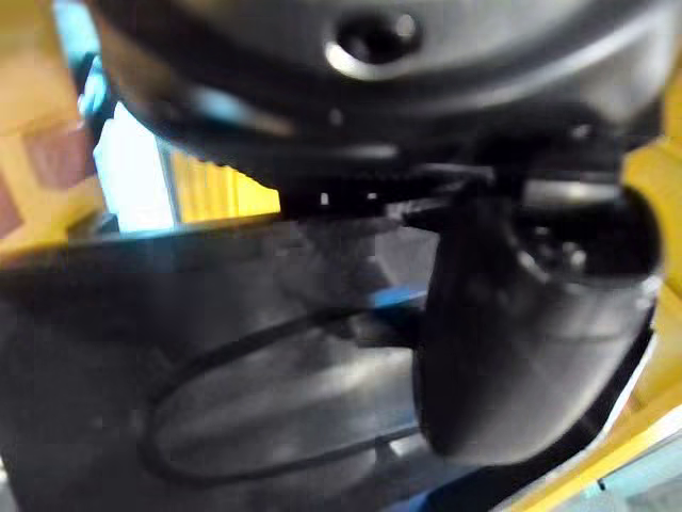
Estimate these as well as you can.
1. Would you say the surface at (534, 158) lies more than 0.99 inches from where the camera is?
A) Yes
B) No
A)
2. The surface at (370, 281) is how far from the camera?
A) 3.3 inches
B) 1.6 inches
A)
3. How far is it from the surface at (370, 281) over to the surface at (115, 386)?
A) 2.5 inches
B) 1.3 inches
A)
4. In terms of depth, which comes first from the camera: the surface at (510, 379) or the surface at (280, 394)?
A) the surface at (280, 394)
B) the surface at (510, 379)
B)
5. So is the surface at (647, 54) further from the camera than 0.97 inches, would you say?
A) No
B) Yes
B)
